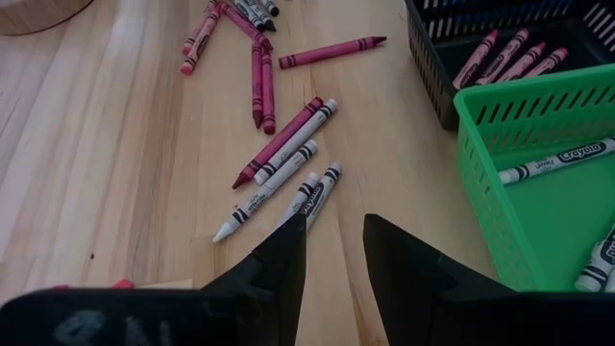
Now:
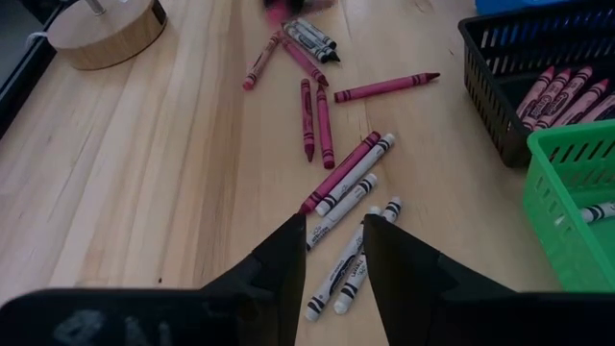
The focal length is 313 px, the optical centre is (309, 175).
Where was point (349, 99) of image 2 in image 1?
[294, 65]
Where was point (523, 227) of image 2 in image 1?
[456, 189]
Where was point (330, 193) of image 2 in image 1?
[269, 161]
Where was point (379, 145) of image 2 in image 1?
[321, 111]
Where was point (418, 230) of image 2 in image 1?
[356, 195]
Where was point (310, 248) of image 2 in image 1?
[249, 218]
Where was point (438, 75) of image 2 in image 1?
[385, 39]
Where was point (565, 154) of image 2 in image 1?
[493, 113]
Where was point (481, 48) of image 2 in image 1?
[423, 9]
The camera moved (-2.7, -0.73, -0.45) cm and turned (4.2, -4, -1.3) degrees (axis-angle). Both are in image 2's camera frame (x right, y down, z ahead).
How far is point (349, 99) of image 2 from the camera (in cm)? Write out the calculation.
Same point in image 1: (294, 65)
Lens distortion: small
Corrected for the turn = (294, 65) rotated by (-4.2, 4, 1.3) degrees = (318, 90)
Shift in x = 318 − 349 = -31 px
Pixels from centre = 318 − 309 = 9 px
Depth = (focal length × move right − pixels from centre × move ahead) / shift = (313 × (-2.7) − 9 × (-0.45)) / (-31) = (-845.1 − (-4.05)) / (-31) = -841.05 / (-31) = 27.1 cm
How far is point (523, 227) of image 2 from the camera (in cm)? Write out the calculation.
Same point in image 1: (456, 189)
Lens distortion: small
Corrected for the turn = (456, 189) rotated by (-4.2, 4, 1.3) degrees = (484, 217)
Shift in x = 484 − 523 = -39 px
Pixels from centre = 484 − 309 = 175 px
Depth = (focal length × move right − pixels from centre × move ahead) / shift = (313 × (-2.7) − 175 × (-0.45)) / (-39) = (-845.1 − (-78.75)) / (-39) = -766.35 / (-39) = 19.7 cm
